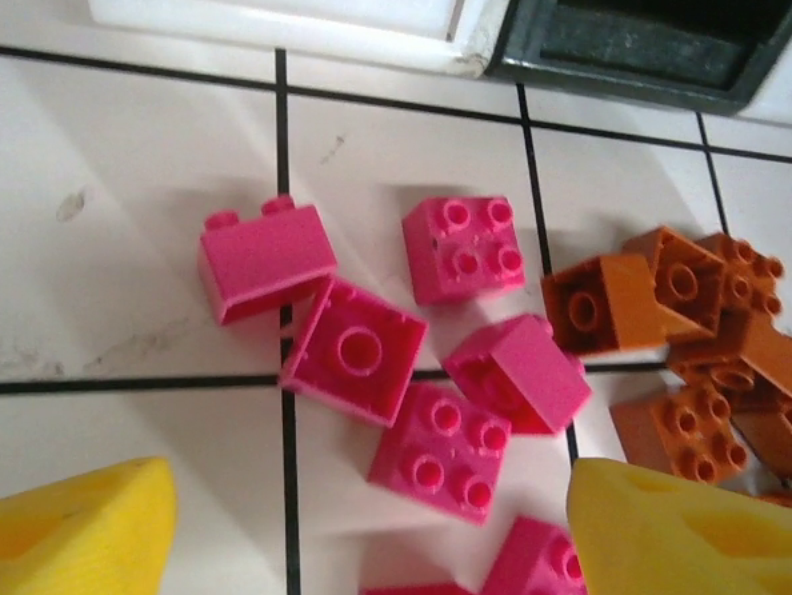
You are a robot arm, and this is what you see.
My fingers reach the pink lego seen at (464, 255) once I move 1.2 inches to the right, 0.4 inches up and 3.3 inches forward.
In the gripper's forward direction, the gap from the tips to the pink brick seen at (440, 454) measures 1.7 inches.
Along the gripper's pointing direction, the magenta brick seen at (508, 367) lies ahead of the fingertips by 2.2 inches.
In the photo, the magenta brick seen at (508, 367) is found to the right of the gripper.
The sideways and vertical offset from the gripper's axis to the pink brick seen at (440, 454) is 0.8 inches to the right and 1.3 inches down.
